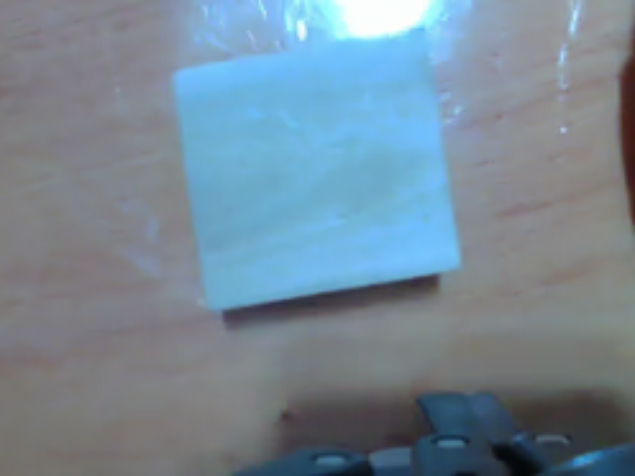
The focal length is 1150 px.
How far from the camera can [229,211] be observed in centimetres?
26.9

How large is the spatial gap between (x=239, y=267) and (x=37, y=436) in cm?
10.0

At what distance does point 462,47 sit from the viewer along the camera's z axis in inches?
12.81

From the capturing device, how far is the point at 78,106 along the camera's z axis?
0.326 meters

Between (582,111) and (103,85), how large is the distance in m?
0.135

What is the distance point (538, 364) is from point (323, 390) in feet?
0.198

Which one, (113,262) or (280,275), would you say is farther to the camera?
(113,262)

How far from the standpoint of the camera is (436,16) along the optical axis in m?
0.325

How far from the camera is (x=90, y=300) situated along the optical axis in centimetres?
32.9

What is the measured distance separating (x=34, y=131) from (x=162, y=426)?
91 mm

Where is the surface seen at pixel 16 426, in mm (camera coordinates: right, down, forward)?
(-86, 53, 331)

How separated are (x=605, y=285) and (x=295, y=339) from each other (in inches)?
3.45

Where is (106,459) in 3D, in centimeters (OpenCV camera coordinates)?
(-6.0, 6.3, 33.1)

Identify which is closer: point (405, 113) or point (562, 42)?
point (405, 113)

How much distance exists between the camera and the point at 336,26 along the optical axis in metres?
0.325

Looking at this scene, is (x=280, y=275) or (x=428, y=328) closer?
(x=280, y=275)

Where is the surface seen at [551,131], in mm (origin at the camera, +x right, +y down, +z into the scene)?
(66, -30, 326)

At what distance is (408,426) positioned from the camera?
33.0cm

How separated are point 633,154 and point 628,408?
0.070 metres

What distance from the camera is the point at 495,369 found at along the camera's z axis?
33.0 cm

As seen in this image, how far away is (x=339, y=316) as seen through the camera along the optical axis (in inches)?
12.96
